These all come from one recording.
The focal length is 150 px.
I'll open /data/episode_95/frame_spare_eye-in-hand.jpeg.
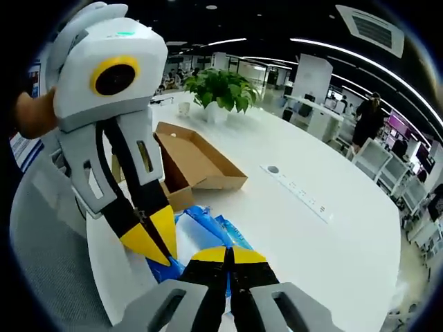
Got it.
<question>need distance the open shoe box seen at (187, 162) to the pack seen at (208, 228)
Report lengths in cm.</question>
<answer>roughly 24.2 centimetres</answer>
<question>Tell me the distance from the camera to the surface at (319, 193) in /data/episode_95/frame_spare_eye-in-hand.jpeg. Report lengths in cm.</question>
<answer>roughly 42.0 centimetres</answer>
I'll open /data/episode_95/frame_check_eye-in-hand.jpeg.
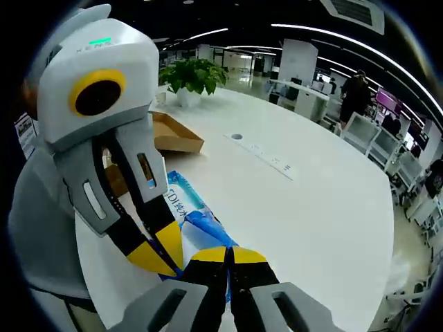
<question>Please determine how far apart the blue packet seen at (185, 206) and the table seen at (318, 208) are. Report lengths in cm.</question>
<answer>roughly 30.8 centimetres</answer>
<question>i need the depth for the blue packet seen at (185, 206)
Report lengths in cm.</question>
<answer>roughly 25.7 centimetres</answer>
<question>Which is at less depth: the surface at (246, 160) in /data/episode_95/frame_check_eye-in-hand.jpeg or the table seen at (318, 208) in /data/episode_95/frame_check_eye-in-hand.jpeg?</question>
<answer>the table seen at (318, 208) in /data/episode_95/frame_check_eye-in-hand.jpeg</answer>
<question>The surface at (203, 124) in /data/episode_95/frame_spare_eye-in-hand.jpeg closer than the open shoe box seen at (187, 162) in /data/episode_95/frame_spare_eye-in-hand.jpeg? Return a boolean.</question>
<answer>false</answer>
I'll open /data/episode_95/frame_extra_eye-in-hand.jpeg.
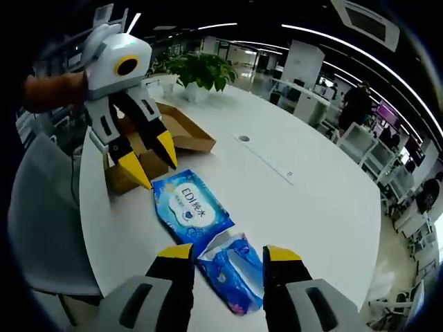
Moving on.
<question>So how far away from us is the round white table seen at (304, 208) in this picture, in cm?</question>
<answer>roughly 36.2 centimetres</answer>
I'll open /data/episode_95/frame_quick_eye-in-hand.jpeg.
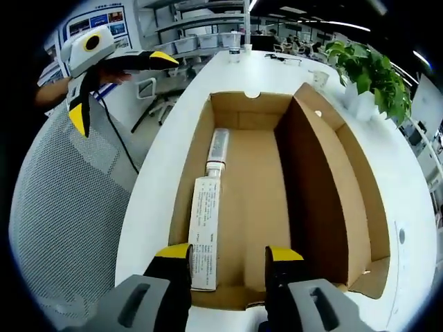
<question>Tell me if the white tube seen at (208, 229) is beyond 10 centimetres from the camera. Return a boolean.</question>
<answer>true</answer>
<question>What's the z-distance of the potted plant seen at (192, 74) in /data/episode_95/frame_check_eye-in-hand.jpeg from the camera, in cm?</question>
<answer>roughly 57.8 centimetres</answer>
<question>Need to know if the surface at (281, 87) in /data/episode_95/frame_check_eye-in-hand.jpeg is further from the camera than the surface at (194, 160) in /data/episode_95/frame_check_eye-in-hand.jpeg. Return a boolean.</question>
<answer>true</answer>
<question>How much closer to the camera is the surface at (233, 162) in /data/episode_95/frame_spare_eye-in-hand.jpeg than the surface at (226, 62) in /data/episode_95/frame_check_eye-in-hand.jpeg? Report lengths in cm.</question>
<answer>451.2 centimetres</answer>
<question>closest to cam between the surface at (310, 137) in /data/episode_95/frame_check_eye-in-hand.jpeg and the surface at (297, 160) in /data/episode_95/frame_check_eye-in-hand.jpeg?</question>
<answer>the surface at (297, 160) in /data/episode_95/frame_check_eye-in-hand.jpeg</answer>
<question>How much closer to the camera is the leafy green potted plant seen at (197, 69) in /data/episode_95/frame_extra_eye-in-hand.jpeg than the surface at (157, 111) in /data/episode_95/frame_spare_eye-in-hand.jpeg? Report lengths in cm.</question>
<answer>30.2 centimetres</answer>
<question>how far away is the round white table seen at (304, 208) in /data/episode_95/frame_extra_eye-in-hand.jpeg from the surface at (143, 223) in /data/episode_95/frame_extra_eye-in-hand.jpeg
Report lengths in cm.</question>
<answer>roughly 40.6 centimetres</answer>
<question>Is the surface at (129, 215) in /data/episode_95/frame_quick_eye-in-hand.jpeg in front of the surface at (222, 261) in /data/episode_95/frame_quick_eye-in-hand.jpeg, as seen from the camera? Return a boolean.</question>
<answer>false</answer>
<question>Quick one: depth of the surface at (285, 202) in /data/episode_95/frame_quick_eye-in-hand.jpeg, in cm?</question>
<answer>roughly 20.3 centimetres</answer>
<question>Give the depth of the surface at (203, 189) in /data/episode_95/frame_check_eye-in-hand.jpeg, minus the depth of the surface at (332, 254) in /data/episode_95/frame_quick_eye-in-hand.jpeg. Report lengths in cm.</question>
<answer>23.1 centimetres</answer>
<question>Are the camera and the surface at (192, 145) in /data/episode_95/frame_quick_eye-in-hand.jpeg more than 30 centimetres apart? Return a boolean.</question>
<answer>false</answer>
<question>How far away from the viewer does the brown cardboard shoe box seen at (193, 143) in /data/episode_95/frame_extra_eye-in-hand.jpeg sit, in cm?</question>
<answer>roughly 35.7 centimetres</answer>
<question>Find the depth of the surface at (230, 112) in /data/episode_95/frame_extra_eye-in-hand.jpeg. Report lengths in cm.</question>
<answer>roughly 68.6 centimetres</answer>
